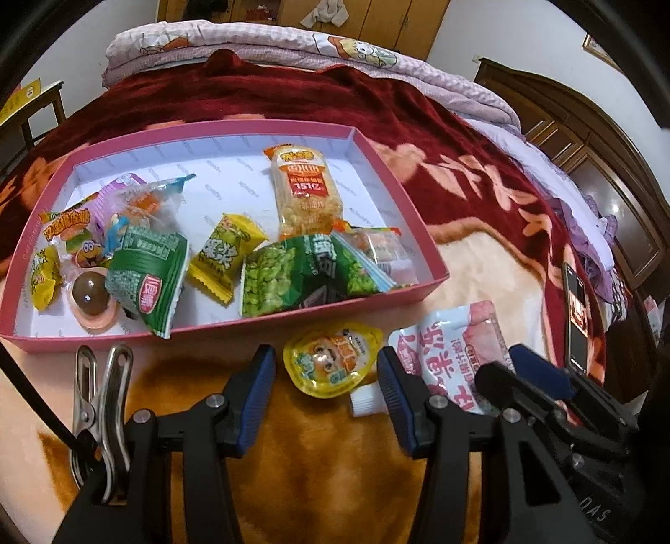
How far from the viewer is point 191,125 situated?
0.163 m

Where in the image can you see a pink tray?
[423, 255]

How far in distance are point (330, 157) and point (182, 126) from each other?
0.462 ft

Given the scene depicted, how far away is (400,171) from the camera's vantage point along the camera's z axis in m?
0.244

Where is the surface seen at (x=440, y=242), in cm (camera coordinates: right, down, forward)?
(10.0, -3.7, 20.3)

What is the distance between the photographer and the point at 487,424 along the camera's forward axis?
62 millimetres

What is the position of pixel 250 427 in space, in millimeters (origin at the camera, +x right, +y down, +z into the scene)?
(-25, 47, 74)

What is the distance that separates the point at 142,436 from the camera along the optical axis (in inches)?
2.04

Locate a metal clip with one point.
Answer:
[100, 401]

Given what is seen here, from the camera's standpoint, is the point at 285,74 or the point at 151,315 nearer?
the point at 151,315

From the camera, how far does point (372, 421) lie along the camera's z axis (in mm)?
118

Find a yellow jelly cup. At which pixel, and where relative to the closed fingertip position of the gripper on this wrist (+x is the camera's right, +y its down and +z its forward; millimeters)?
(332, 364), offset (4, 1, -18)

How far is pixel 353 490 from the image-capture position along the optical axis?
0.097m

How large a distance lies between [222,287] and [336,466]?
10.9cm

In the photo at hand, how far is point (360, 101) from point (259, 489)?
23.72 inches

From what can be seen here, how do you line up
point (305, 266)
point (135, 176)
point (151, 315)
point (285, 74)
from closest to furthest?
point (151, 315) < point (305, 266) < point (135, 176) < point (285, 74)

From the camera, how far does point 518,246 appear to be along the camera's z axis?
259 millimetres

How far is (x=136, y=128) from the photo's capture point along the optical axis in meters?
0.202

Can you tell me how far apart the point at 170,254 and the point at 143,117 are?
0.960 ft

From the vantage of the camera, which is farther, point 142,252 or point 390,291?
point 390,291
